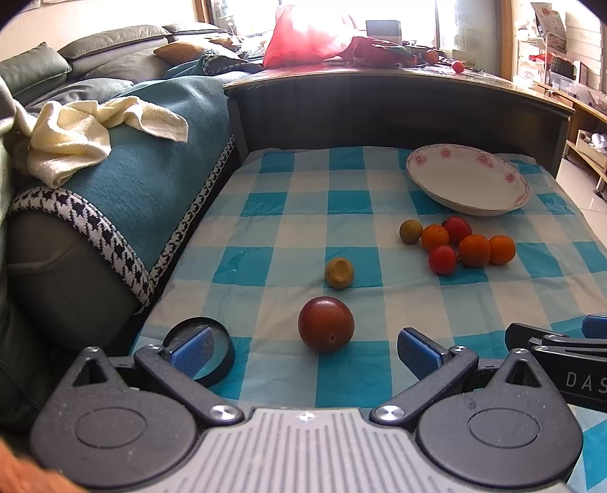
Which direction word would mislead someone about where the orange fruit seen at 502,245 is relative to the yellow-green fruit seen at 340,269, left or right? left
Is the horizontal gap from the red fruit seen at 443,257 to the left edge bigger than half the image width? yes
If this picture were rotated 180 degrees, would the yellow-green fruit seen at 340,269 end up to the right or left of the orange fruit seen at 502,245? right
